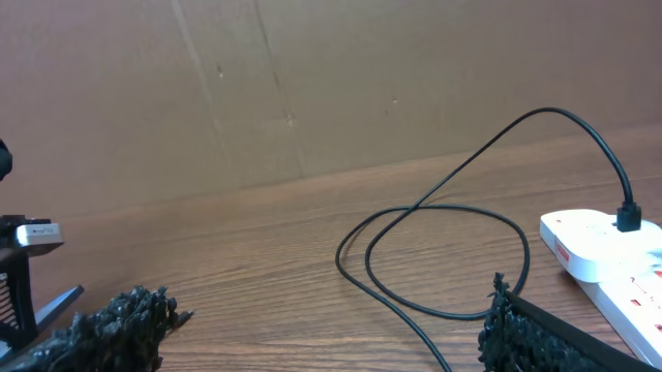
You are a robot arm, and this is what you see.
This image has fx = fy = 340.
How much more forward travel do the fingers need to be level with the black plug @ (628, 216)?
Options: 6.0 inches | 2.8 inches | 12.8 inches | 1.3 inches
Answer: 6.0 inches
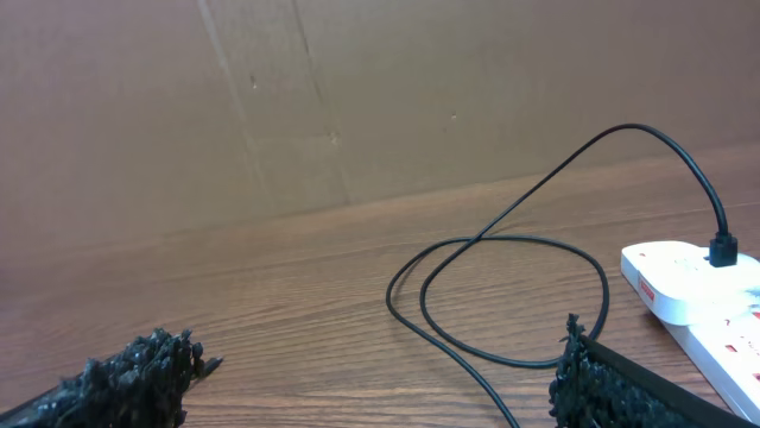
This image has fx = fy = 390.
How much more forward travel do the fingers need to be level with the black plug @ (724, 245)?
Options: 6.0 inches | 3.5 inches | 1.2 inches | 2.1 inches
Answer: 6.0 inches
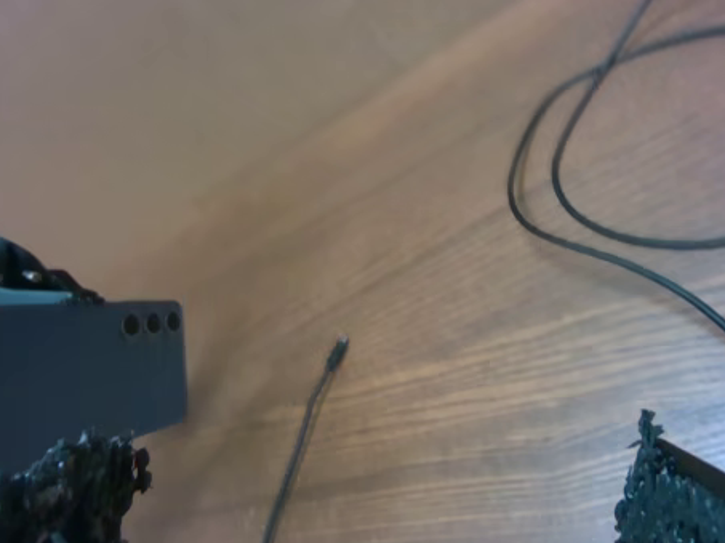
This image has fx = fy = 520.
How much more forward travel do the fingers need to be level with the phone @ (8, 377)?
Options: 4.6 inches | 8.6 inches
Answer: 4.6 inches
